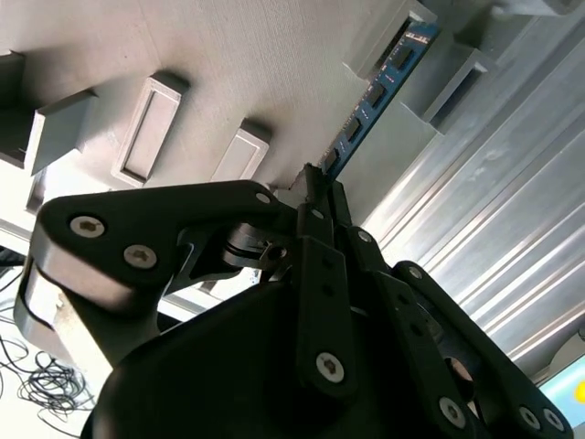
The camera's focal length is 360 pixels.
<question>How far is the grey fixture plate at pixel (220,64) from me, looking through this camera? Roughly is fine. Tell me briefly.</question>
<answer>The grey fixture plate at pixel (220,64) appears at a camera distance of 17cm.</answer>
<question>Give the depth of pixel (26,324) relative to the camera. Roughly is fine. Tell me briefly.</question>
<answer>From the lens, pixel (26,324) is about 8cm away.</answer>
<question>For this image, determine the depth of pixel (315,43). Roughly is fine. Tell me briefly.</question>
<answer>From where the picture was taken, pixel (315,43) is about 17cm away.</answer>
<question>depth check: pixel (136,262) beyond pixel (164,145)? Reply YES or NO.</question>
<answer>NO</answer>
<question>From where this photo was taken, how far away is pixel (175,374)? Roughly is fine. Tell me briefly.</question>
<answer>The camera sees pixel (175,374) at a depth of 6cm.</answer>
